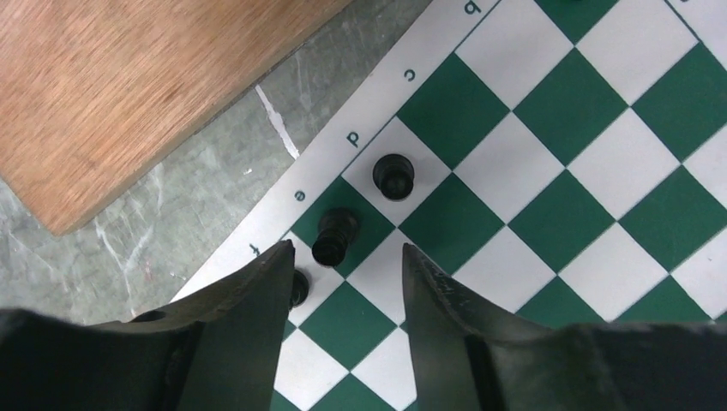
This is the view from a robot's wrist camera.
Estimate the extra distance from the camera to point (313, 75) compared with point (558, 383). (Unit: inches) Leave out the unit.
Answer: 5.1
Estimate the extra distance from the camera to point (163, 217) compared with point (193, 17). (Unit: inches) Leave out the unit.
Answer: 1.3
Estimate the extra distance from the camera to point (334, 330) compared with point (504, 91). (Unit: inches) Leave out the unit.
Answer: 1.1
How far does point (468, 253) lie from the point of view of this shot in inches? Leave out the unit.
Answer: 7.1
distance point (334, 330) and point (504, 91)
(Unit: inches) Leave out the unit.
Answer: 5.6
